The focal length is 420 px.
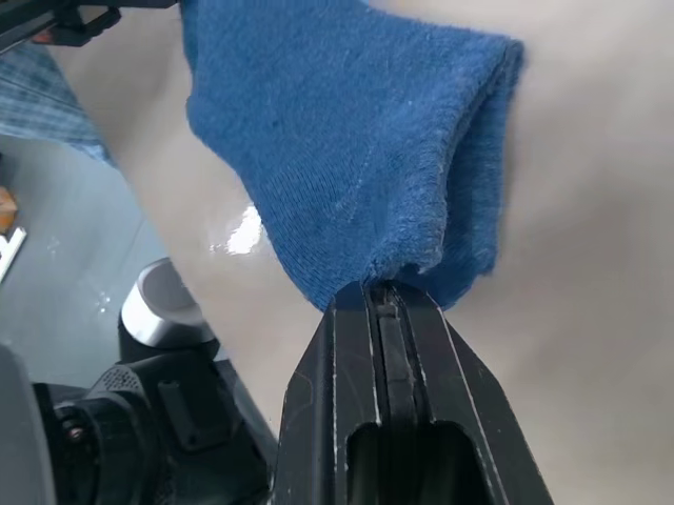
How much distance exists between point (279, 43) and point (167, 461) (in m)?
0.282

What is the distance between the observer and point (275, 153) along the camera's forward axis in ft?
0.518

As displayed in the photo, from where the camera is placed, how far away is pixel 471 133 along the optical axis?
0.124m

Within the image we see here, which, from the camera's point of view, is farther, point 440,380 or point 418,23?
point 418,23

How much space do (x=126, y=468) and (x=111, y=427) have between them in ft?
0.099

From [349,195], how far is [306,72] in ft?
0.200

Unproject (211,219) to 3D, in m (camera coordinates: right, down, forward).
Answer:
(-0.058, -0.016, 0.201)

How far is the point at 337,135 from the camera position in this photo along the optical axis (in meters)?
0.143

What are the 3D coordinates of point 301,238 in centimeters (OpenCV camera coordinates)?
(-1.0, -0.5, 14.0)

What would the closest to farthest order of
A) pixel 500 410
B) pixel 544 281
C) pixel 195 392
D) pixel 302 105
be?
pixel 500 410, pixel 544 281, pixel 302 105, pixel 195 392

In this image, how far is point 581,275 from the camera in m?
0.116

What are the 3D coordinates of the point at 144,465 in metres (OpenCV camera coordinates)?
(-0.131, 0.150, 0.288)

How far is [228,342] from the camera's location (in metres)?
0.181

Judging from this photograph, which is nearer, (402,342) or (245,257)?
(402,342)

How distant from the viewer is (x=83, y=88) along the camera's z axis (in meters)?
0.284

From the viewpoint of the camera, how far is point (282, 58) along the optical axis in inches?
6.69

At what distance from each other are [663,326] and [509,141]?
0.217 feet

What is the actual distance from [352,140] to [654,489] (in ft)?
0.417

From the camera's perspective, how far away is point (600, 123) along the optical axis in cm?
12.1

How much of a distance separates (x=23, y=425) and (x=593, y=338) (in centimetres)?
22.3

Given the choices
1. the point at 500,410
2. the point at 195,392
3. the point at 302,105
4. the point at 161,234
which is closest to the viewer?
the point at 500,410

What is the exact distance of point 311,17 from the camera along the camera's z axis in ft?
0.548

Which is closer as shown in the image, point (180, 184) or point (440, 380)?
point (440, 380)
